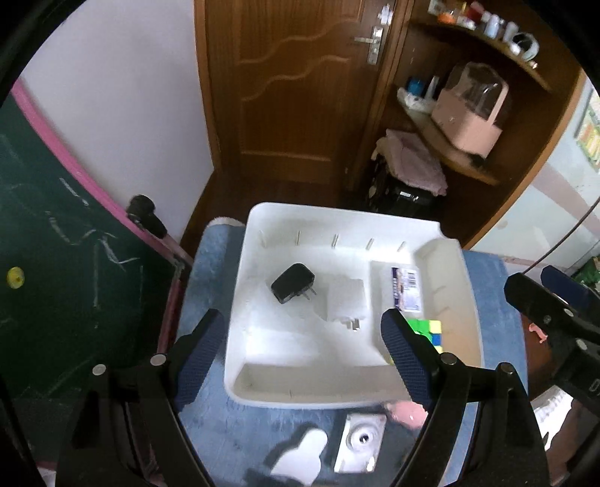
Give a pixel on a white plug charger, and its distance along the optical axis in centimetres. (x=344, y=300), 29.9 centimetres
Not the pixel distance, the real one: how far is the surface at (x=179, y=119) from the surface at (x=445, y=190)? Approx. 118.0 centimetres.
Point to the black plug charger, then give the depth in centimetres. (x=293, y=283), 31.0 centimetres
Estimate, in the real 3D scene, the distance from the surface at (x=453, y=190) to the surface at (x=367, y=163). Approx. 52.5 centimetres.
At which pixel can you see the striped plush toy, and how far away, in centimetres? This photo doesn't show any striped plush toy.
